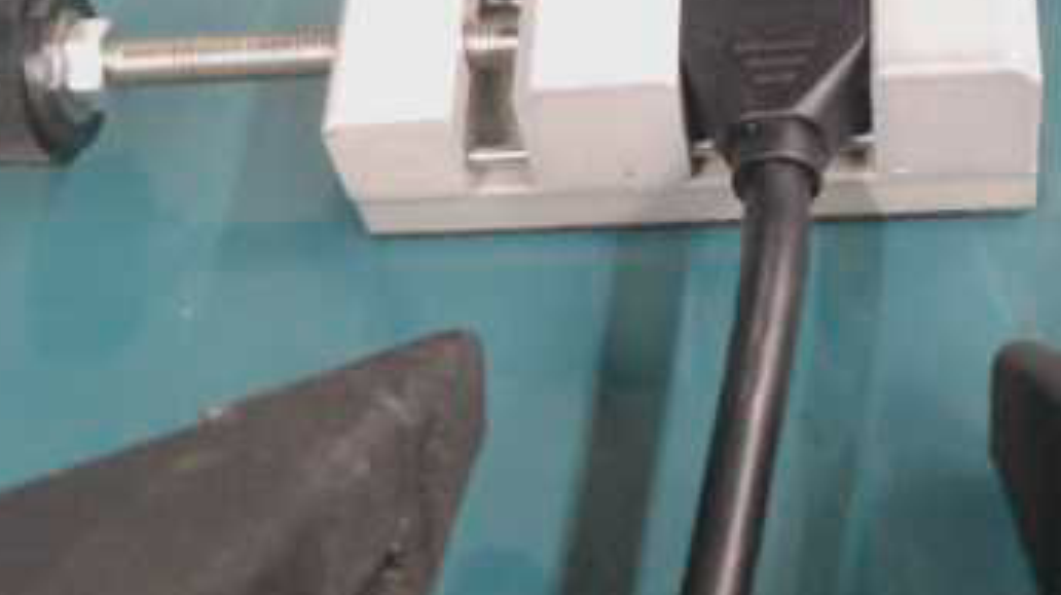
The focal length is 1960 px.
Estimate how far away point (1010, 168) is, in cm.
16.6
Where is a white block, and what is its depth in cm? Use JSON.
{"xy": [599, 103], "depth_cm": 16.2}
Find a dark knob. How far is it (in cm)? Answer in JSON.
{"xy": [16, 115], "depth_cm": 17.5}
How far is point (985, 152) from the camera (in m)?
0.164
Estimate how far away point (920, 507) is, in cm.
16.2
